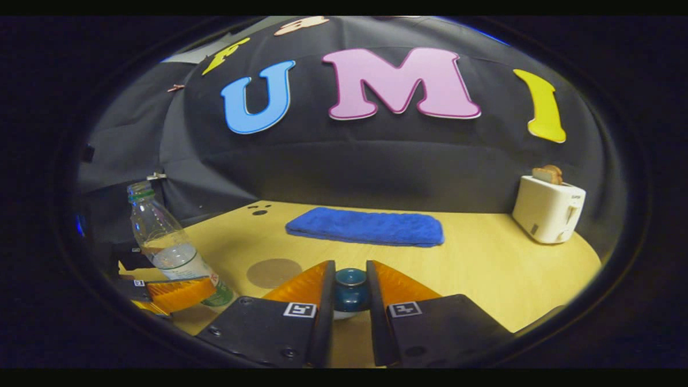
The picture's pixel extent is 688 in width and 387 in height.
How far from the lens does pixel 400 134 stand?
1.471 ft

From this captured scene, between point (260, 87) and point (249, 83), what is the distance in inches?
3.20

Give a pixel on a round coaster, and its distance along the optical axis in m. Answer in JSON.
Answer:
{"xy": [273, 272], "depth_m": 0.290}

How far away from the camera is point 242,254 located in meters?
0.347

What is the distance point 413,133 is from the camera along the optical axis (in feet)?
1.433

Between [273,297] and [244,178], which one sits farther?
[244,178]

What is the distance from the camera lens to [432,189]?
18.93 inches

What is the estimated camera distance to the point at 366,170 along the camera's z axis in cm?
52.4

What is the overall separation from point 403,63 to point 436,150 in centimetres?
30.0

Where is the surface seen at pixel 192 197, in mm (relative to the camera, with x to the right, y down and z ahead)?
(-819, 21, 744)

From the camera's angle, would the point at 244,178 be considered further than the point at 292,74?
Yes

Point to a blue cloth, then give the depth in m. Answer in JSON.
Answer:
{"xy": [364, 227], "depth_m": 0.444}

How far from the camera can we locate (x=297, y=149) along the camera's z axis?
22.17 inches

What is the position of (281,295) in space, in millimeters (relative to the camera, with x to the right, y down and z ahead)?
(-36, 66, 86)

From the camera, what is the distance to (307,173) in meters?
0.592

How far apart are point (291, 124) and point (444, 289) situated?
616 mm

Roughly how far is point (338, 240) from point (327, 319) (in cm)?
34.7

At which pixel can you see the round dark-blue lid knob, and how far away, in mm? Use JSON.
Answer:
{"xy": [349, 283], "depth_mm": 111}

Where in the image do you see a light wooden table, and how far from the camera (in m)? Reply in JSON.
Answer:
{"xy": [486, 273], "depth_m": 0.218}

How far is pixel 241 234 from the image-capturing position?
44.6cm

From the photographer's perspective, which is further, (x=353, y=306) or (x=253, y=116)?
(x=253, y=116)
